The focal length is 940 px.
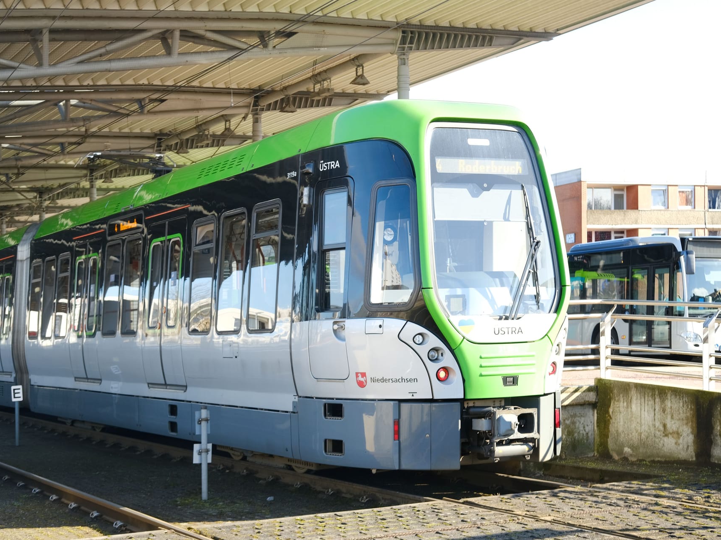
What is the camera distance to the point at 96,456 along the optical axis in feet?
44.4

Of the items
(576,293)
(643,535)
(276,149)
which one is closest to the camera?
(643,535)

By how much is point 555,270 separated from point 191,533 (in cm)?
428

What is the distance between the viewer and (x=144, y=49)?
72.0 feet

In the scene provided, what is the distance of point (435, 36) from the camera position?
827 inches

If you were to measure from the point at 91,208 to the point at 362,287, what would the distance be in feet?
27.2

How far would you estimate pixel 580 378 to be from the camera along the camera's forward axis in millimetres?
13782

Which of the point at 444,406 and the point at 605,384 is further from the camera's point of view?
the point at 605,384

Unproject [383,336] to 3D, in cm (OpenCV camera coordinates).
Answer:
(21, 62, 867)

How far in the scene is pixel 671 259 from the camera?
2188cm

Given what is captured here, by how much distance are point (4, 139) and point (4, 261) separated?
10.1 m

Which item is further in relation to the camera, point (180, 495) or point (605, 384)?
point (605, 384)

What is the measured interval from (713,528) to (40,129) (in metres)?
21.3

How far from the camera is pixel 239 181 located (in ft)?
35.9

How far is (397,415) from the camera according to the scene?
339 inches

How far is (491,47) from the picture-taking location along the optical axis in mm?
21675

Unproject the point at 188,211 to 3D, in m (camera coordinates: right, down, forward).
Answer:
(-2.20, -0.74, 12.01)

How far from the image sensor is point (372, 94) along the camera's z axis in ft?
88.7

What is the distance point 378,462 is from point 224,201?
4019mm

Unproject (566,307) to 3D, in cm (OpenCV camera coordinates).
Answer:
(205, 37, 930)

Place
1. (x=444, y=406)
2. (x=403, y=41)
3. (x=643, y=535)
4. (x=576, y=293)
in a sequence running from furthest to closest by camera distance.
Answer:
(x=576, y=293) → (x=403, y=41) → (x=444, y=406) → (x=643, y=535)

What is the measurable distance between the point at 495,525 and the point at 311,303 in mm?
2985
